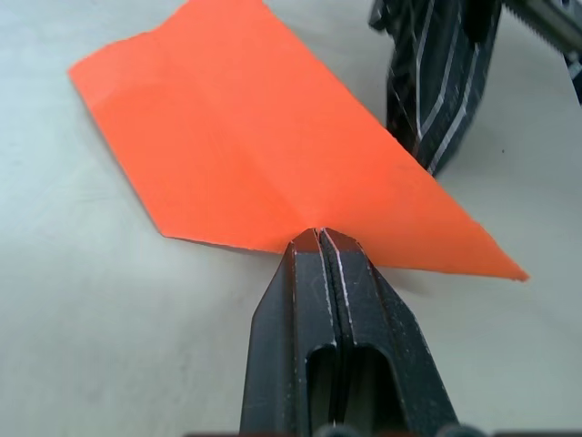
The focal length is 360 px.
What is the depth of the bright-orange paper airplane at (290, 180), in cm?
11.4
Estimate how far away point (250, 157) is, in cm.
11.3
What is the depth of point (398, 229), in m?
0.100
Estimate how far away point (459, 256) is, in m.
0.094
